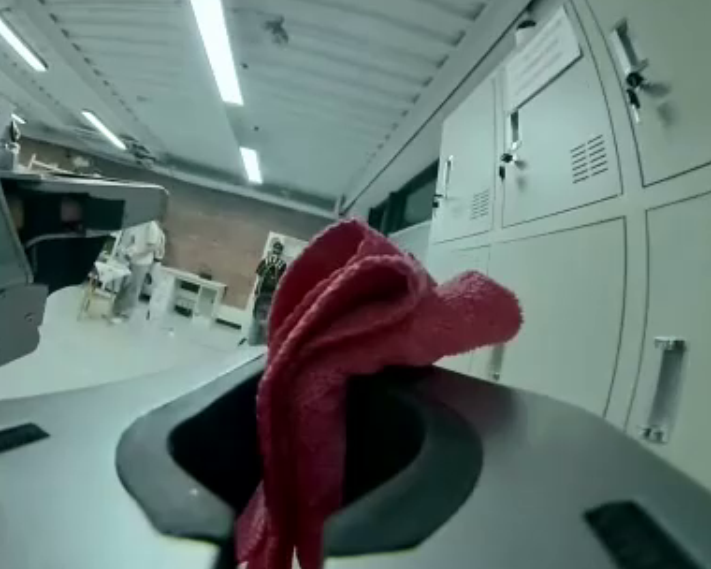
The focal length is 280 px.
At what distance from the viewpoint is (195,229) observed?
4346 mm

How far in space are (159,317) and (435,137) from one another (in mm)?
4826

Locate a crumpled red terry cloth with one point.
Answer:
(347, 298)

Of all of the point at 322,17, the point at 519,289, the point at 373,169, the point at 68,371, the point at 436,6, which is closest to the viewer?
the point at 519,289

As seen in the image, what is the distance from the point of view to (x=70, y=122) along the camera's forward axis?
104.82 inches

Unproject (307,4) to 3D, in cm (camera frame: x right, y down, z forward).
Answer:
(-24.3, -176.2, 121.4)

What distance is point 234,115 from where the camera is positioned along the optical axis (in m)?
2.635

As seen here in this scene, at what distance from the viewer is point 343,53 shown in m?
1.653

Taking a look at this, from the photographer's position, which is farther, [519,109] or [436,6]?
[436,6]

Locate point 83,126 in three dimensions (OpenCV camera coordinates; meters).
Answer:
(-4.462, -2.342, 2.804)

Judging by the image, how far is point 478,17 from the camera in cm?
116.2

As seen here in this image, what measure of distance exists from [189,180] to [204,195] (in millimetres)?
378

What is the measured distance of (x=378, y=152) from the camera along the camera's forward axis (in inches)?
124.02

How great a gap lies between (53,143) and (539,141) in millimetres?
6847

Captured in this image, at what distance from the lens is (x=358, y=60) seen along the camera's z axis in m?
1.717

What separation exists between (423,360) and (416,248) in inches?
110.98

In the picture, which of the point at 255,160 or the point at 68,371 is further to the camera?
the point at 255,160

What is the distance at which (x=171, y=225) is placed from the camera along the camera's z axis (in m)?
4.210
